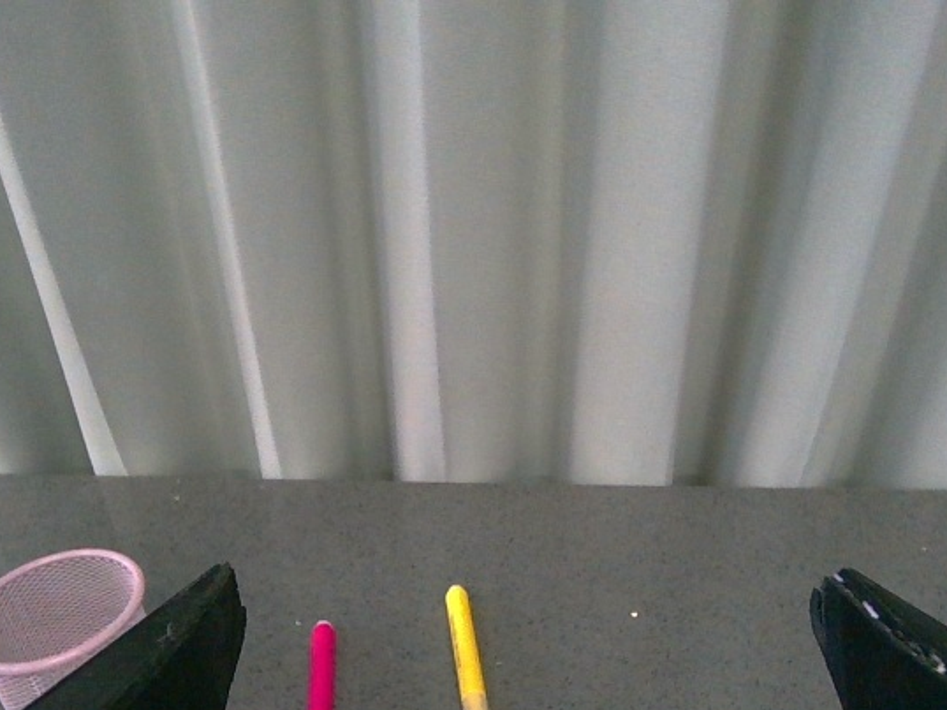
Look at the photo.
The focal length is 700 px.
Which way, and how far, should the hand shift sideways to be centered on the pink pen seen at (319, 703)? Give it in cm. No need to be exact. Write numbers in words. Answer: nine centimetres left
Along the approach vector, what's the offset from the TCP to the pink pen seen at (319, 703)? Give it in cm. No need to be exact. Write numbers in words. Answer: twenty-one centimetres
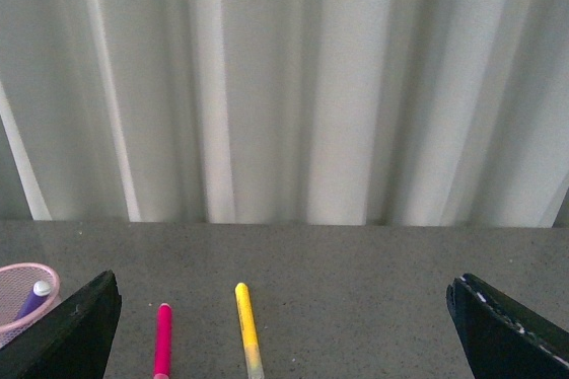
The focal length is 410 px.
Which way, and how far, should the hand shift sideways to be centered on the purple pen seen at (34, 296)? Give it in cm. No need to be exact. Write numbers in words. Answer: twenty centimetres left
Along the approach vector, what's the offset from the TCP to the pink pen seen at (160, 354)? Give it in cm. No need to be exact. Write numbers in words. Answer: twenty centimetres
